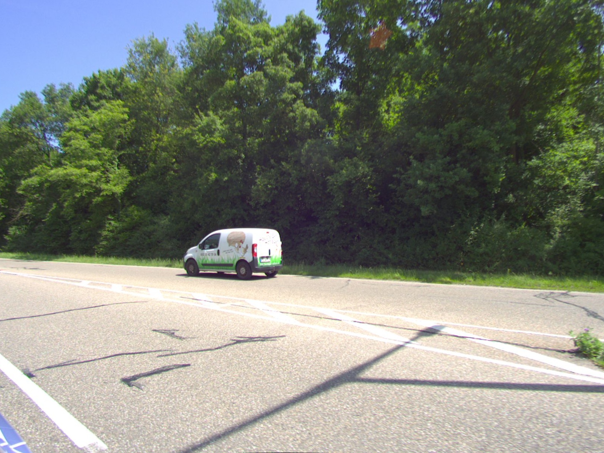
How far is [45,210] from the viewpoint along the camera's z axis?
33.4 metres

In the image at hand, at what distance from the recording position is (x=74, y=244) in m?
30.8

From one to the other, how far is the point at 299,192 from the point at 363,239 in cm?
416

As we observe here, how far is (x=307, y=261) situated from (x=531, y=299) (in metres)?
6.26

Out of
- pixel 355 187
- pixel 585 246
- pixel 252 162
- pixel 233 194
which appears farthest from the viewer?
pixel 252 162

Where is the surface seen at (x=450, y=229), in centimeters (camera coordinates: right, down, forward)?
(646, 11, 1669)

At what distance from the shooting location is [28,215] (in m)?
36.6

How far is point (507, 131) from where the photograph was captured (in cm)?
1382

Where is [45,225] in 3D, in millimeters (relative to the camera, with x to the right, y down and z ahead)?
(-23894, -96, 34070)

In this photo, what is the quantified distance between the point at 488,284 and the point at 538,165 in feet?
25.4

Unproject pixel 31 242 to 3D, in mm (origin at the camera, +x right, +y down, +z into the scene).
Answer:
(-25714, 1471, 34637)

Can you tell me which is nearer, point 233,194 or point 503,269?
point 503,269

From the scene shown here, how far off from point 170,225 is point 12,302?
56.6ft

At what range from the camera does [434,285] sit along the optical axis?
36.5 ft

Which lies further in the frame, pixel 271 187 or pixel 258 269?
pixel 271 187

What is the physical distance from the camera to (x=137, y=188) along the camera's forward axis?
113 ft

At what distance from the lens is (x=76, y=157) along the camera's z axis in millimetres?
32000

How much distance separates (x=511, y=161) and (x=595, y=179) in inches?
152

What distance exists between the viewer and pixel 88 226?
29.0m

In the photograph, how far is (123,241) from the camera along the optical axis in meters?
26.7

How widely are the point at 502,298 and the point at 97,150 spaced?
2977 cm

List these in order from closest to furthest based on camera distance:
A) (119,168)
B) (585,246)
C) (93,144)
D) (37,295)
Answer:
(37,295)
(585,246)
(93,144)
(119,168)

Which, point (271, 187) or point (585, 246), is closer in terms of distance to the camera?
point (585, 246)
